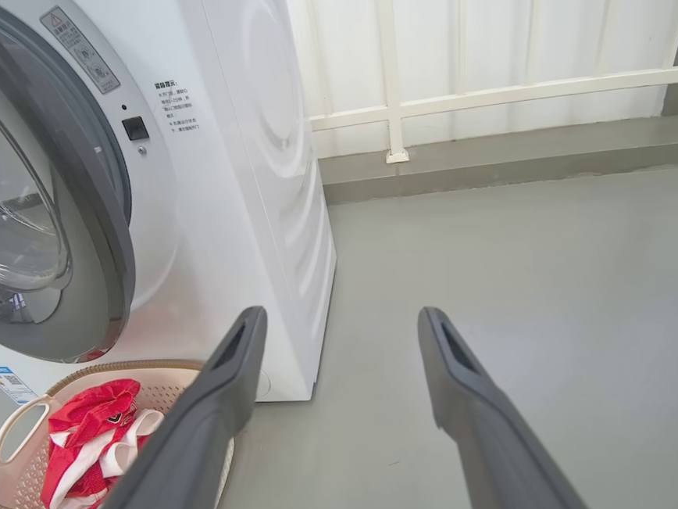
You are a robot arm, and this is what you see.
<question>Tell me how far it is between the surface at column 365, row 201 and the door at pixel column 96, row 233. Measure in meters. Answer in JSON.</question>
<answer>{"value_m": 1.035}</answer>
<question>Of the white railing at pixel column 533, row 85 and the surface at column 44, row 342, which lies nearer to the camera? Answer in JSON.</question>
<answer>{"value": "surface at column 44, row 342"}</answer>
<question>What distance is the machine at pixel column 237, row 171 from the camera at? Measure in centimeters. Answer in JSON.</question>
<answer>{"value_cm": 43.0}</answer>
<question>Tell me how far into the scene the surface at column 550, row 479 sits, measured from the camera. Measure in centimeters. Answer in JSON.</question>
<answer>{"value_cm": 6.2}</answer>
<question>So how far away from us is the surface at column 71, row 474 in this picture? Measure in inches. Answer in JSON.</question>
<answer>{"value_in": 18.8}</answer>
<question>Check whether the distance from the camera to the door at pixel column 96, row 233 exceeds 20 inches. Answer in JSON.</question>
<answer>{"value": false}</answer>
